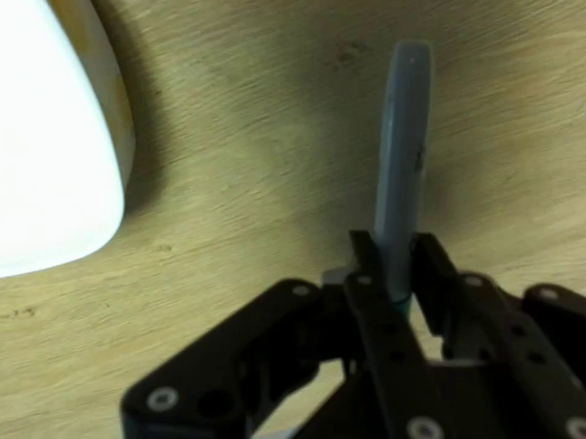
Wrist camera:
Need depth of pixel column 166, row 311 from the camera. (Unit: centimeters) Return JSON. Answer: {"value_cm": 35.8}
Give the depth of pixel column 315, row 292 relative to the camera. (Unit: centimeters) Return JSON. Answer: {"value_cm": 12.0}
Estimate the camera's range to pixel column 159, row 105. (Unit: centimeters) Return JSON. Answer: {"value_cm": 26.3}
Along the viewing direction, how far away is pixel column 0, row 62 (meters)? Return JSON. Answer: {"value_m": 0.188}
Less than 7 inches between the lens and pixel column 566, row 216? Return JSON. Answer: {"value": false}
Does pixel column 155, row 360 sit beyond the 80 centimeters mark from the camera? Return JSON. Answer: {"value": false}
